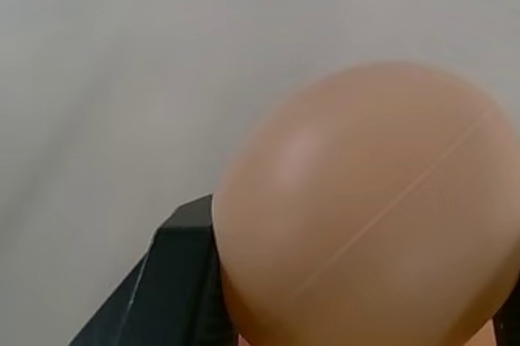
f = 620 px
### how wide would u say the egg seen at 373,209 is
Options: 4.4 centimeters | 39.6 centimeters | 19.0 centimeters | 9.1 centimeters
4.4 centimeters

